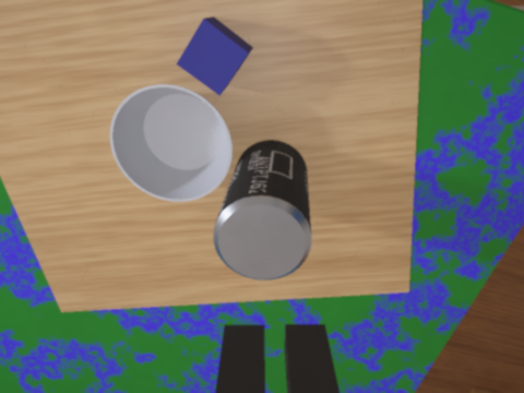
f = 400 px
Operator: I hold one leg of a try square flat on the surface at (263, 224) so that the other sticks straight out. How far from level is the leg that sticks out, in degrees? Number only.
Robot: 90
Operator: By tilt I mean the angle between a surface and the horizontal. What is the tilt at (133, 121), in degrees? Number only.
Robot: 69
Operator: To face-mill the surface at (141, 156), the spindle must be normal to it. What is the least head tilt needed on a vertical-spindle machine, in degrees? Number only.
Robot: 69
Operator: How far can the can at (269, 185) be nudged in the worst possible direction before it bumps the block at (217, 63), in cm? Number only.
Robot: 5
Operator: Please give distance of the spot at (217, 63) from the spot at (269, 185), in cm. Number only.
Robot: 10
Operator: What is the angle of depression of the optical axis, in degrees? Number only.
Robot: 63
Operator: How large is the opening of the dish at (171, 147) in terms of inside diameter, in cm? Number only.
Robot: 10
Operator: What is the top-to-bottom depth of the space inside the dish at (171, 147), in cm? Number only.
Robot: 4
